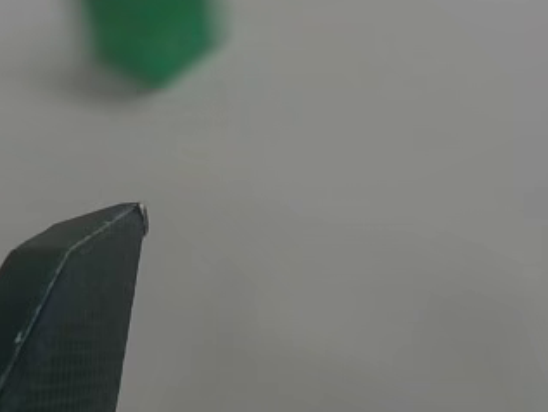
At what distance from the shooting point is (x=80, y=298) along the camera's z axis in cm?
7.6

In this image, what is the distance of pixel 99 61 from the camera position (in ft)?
0.644

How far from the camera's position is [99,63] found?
196 mm

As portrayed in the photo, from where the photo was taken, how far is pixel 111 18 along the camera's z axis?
187 millimetres

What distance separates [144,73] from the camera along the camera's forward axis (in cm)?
19.1
